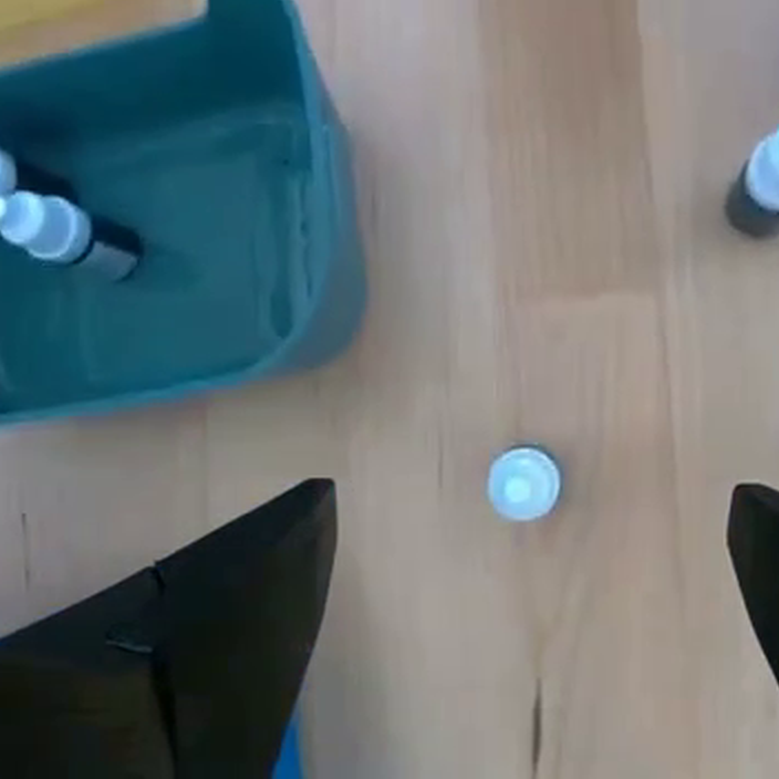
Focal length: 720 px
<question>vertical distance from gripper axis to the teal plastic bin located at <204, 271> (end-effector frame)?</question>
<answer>A correction of 13 millimetres up.</answer>
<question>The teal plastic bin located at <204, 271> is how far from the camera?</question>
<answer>Estimated at 226 millimetres.</answer>
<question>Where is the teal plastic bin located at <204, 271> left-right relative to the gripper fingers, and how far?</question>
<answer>About 93 millimetres to the left.</answer>
